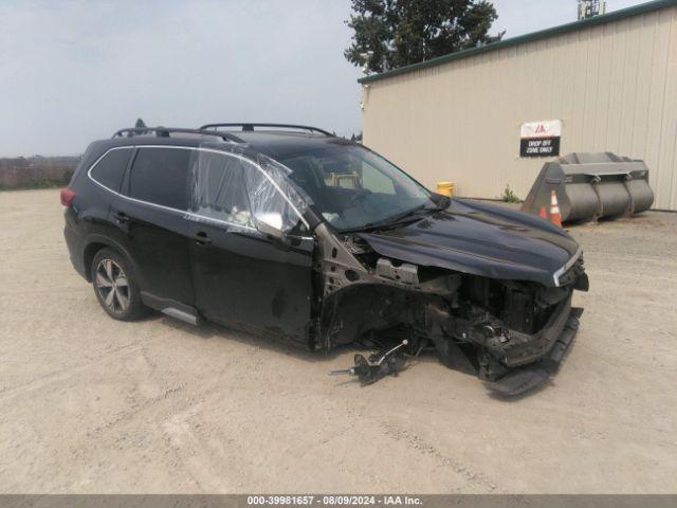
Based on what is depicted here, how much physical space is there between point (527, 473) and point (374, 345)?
1575 mm

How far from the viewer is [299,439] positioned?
310 cm

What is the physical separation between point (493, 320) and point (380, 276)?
0.80 meters

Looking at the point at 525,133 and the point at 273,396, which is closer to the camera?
the point at 273,396

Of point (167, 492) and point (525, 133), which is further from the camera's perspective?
point (525, 133)

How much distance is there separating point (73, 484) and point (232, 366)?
4.89 feet

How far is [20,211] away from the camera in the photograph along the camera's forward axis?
16.1m

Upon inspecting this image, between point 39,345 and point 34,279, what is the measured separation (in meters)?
2.72

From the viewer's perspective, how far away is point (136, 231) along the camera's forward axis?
457cm

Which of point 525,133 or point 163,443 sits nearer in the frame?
point 163,443

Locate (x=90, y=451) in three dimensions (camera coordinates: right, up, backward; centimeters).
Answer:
(-148, -118, -304)

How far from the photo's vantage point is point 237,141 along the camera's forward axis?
427 centimetres

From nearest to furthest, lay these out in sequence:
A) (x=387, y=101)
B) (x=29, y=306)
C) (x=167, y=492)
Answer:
(x=167, y=492) < (x=29, y=306) < (x=387, y=101)

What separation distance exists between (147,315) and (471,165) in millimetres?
12775

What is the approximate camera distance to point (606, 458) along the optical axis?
2.84m

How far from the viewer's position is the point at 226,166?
13.7ft

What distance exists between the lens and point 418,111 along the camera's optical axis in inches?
688

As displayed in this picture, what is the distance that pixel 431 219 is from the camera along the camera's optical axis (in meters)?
4.11

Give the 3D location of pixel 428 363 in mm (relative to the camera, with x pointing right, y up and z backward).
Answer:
(711, -861, -3998)

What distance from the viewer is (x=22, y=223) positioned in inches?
505

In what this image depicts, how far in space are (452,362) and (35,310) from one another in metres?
4.55

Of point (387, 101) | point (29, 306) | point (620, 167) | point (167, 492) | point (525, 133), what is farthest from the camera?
point (387, 101)

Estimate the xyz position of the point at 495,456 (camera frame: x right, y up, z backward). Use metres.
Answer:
(0.89, -1.15, -2.89)
